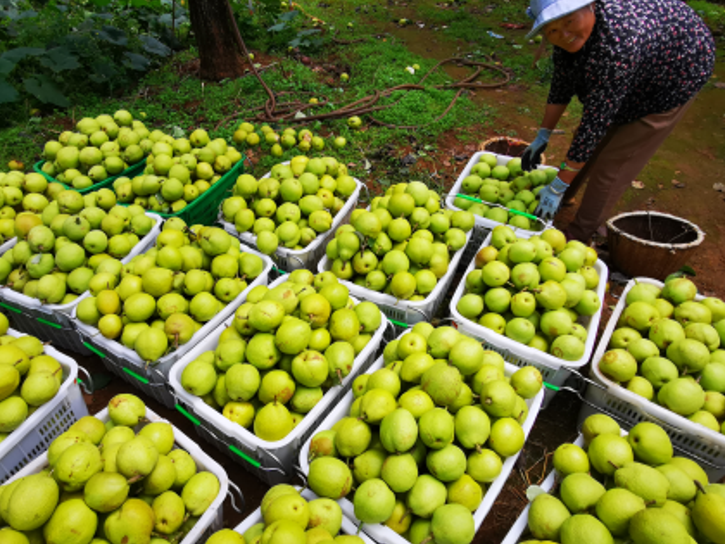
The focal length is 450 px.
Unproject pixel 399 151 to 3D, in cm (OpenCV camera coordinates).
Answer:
(46, -164, 617)

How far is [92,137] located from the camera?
4627 millimetres

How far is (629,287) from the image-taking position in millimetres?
3503

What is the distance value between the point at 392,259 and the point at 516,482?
1.77 metres

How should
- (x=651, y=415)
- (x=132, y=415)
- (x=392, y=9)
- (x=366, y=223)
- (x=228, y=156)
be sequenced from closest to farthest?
1. (x=132, y=415)
2. (x=651, y=415)
3. (x=366, y=223)
4. (x=228, y=156)
5. (x=392, y=9)

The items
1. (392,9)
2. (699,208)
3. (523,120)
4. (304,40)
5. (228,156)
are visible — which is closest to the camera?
(228,156)

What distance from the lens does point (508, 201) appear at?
4.50 metres

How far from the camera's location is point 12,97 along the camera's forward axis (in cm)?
532

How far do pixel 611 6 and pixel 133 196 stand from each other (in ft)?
14.4

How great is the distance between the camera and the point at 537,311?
127 inches

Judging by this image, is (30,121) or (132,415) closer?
(132,415)

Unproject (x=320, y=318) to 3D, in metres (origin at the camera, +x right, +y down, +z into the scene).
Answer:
(-0.28, 0.29, 2.78)

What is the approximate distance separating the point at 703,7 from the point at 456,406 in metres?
13.5

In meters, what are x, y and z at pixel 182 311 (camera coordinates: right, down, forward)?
(-1.28, 0.28, 3.04)

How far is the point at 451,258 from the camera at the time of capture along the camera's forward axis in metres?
3.84

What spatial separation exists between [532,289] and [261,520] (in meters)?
2.20

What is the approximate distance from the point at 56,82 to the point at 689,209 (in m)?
9.00

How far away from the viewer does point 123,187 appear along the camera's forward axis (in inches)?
164

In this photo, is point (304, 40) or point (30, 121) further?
point (304, 40)

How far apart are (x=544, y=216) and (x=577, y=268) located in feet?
3.31

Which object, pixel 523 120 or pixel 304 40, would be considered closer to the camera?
pixel 523 120

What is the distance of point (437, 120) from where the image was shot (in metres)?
6.83

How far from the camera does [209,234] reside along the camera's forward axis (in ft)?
10.9
